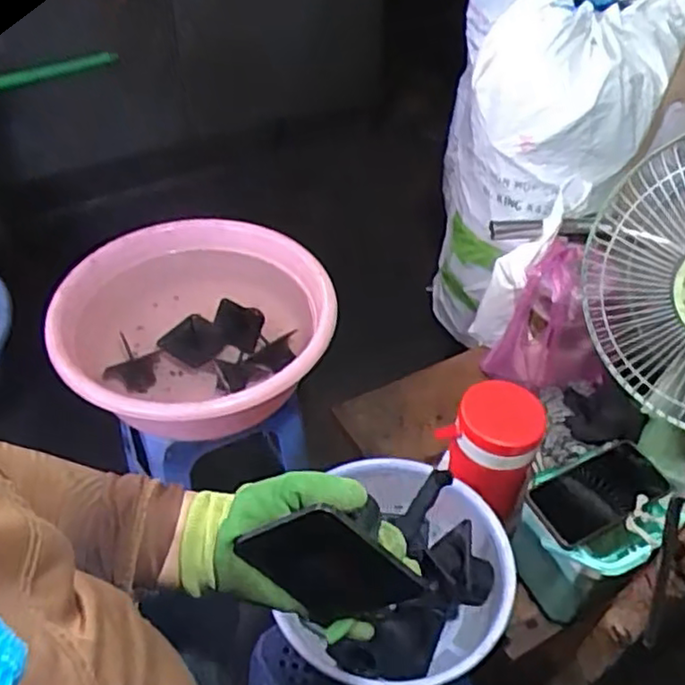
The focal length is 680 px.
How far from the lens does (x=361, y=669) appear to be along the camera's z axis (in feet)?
2.214

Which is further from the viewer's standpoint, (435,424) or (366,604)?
(435,424)

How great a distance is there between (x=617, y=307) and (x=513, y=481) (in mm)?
294

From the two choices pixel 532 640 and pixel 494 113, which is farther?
pixel 494 113

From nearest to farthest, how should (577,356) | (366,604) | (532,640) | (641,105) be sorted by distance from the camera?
1. (366,604)
2. (532,640)
3. (577,356)
4. (641,105)

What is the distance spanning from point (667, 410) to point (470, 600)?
0.319m

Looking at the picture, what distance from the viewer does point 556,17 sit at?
1121mm

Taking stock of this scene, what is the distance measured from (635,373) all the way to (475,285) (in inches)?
27.56

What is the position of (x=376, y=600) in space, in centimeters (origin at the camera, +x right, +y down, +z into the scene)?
(2.2, 16.3, 43.0)

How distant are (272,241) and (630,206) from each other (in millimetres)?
628

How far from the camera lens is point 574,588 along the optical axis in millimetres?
773

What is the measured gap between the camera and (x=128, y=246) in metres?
1.215

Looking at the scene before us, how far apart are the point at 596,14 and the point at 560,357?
0.566m

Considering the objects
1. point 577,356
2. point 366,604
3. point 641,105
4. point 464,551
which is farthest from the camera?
point 641,105

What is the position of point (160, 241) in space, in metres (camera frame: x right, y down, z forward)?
(-0.327, -0.182, 1.221)

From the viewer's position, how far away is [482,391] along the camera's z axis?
83.8cm

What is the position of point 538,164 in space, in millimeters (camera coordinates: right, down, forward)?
(344, -311, 1190)

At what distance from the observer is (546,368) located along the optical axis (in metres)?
1.066

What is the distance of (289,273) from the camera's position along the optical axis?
1180mm

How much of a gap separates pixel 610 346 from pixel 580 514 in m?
0.315

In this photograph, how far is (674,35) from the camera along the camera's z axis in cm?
120.6

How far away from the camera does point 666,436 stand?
933 millimetres

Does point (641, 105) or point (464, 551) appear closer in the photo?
point (464, 551)
